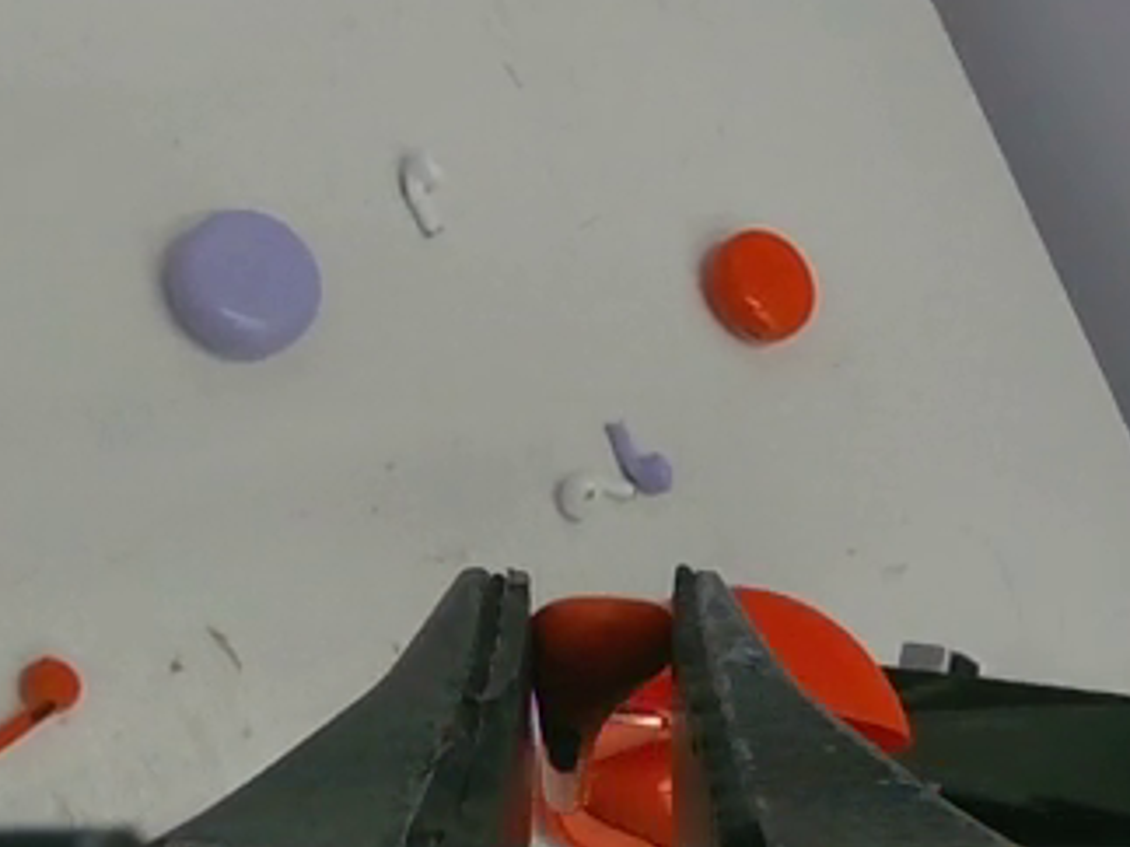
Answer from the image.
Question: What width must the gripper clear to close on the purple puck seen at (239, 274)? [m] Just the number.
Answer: 0.049

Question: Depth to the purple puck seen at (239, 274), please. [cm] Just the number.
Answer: 44.5

